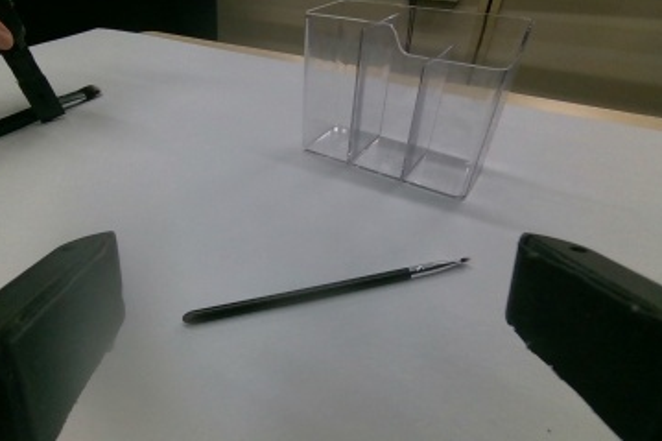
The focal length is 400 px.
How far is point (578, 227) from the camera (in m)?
0.24
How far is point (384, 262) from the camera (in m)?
0.22
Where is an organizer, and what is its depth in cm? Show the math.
Position in the image: (412, 67)
Edges: (304, 87), (500, 109)
Size in pixels = sqrt((500 - 304)**2 + (109 - 87)**2) = 197 px
Physical size ~ 12.6 cm
Distance = focal length * physical size / size in pixels = 400 * 12.6 / 197 = 25.6 cm
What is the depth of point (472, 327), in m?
0.18
